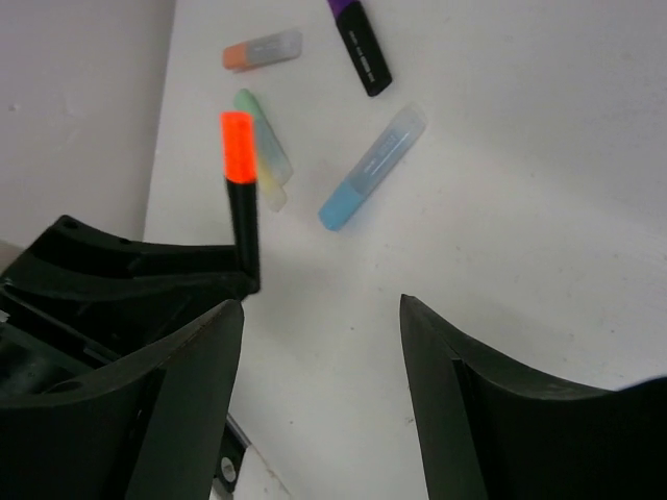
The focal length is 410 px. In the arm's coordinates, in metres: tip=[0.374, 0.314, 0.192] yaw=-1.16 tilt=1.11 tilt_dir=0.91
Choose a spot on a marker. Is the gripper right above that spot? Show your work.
Marker: pixel (406, 127)
Going straight down, the gripper lands at: (505, 286)
Offset right in the image ≈ -0.060 m
Offset up in the image ≈ 0.113 m
Image right, in the arm's axes = (cos(yaw), sin(yaw)) = (cos(-1.16), sin(-1.16)) = (0.399, -0.917)
Image up, in the arm's axes = (-sin(yaw), cos(yaw)) = (0.917, 0.399)
Move = offset right * image right + offset up * image up = -0.060 * (0.399, -0.917) + 0.113 * (0.917, 0.399) = (0.080, 0.100) m
New position = tip + move = (0.374, 0.314) + (0.080, 0.100) = (0.454, 0.414) m
Distance to move = sqrt(0.080^2 + 0.100^2) = 0.128 m
Lined up (within 0.02 m)? 0.128 >= 0.02, so no
